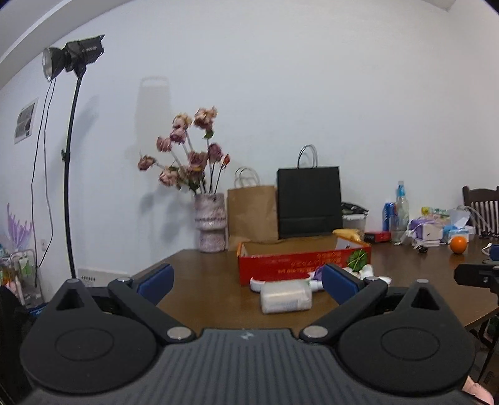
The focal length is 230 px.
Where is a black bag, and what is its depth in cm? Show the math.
Pixel: (309, 194)
Edges: (277, 192), (340, 189)
Span in the image = sqrt((340 - 277)**2 + (192 - 189)**2) = 63 px
Real span ~ 25.4 cm
Depth = focal length * real span / span in the image = 230 * 25.4 / 63 = 92.7 cm
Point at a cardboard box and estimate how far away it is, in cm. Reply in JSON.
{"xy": [286, 259], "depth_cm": 51.3}
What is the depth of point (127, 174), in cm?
109.1
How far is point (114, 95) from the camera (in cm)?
109.8
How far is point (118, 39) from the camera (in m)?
1.100
